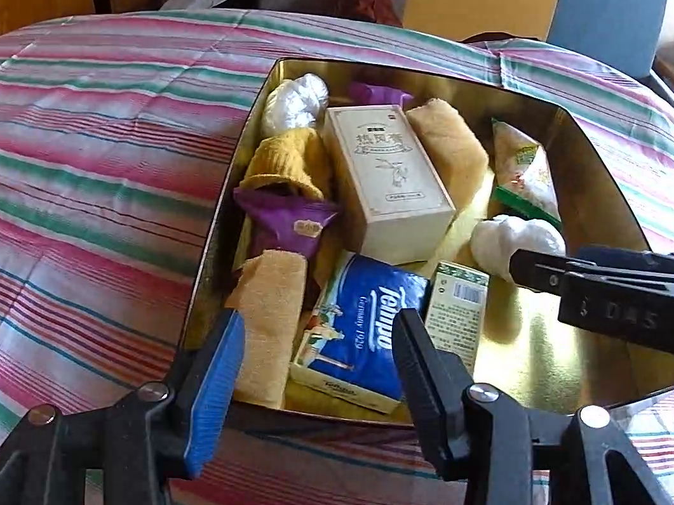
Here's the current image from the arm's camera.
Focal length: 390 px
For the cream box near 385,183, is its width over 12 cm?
no
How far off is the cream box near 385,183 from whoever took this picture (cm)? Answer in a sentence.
From where the picture was taken, the cream box near 385,183 is about 21.0 cm away.
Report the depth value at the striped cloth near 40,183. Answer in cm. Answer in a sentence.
The z-distance from the camera to the striped cloth near 40,183 is 26.0 cm.
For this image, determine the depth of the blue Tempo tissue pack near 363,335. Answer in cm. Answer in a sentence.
Seen from the camera, the blue Tempo tissue pack near 363,335 lies at a depth of 17.2 cm.
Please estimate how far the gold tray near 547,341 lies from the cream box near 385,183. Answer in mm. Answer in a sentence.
The 3D distance between the gold tray near 547,341 and the cream box near 385,183 comes to 146 mm.
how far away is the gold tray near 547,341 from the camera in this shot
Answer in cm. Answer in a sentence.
The camera is separated from the gold tray near 547,341 by 20.6 cm.
